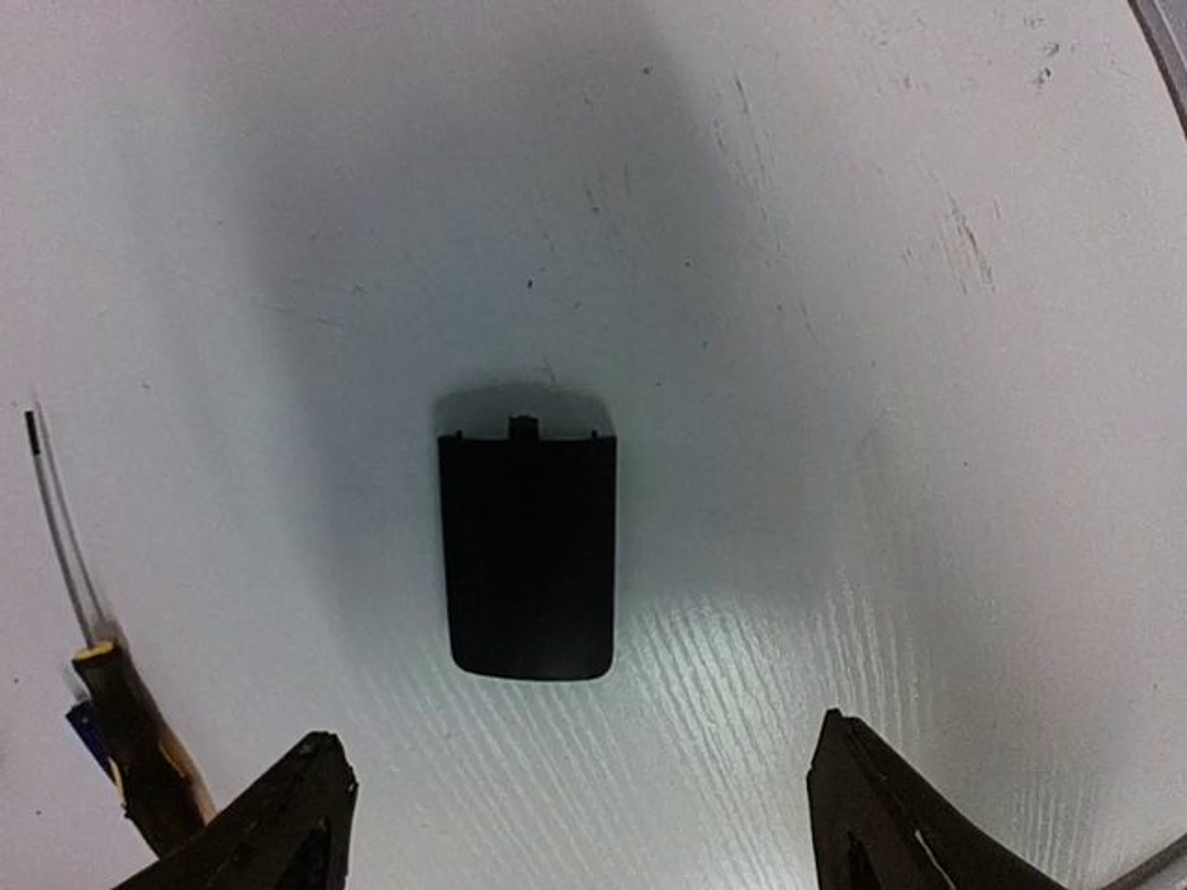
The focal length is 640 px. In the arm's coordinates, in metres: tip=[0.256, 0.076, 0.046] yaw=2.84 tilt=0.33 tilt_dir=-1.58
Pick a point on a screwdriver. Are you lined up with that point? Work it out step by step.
Screwdriver: at (151, 770)
Spot straight below the gripper: (596, 647)
Offset right in the image ~ -0.138 m
Offset up in the image ~ -0.054 m
Image right, in the arm's axes = (cos(yaw), sin(yaw)) = (cos(2.84), sin(2.84)) = (-0.955, 0.297)
Image up, in the arm's axes = (-sin(yaw), cos(yaw)) = (-0.297, -0.955)
Move = offset right * image right + offset up * image up = -0.138 * (-0.955, 0.297) + (-0.054) * (-0.297, -0.955) = (0.148, 0.011) m
Target = tip + move = (0.256, 0.076) + (0.148, 0.011) = (0.404, 0.087) m
Distance to move = sqrt(0.148**2 + 0.011**2) = 0.148 m
Lined up (within 0.02 m)? 0.148 >= 0.02, so no
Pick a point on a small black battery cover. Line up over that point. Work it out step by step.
Small black battery cover: at (525, 499)
Spot straight below the gripper: (596, 647)
Offset right in the image ~ -0.015 m
Offset up in the image ~ 0.034 m
Image right, in the arm's axes = (cos(yaw), sin(yaw)) = (cos(2.84), sin(2.84)) = (-0.955, 0.297)
Image up, in the arm's axes = (-sin(yaw), cos(yaw)) = (-0.297, -0.955)
Move = offset right * image right + offset up * image up = -0.015 * (-0.955, 0.297) + 0.034 * (-0.297, -0.955) = (0.004, -0.037) m
Target = tip + move = (0.256, 0.076) + (0.004, -0.037) = (0.260, 0.039) m
Distance to move = sqrt(0.004**2 + (-0.037)**2) = 0.037 m
Lined up already (within 0.02 m)? 0.037 >= 0.02, so no
